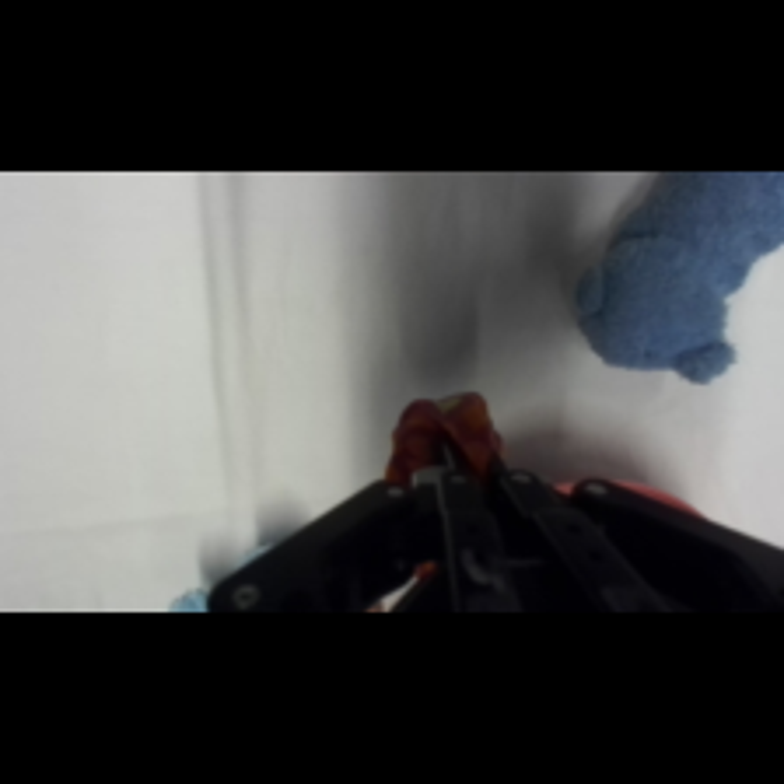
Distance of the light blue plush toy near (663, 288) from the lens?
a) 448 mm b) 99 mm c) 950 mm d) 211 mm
d) 211 mm

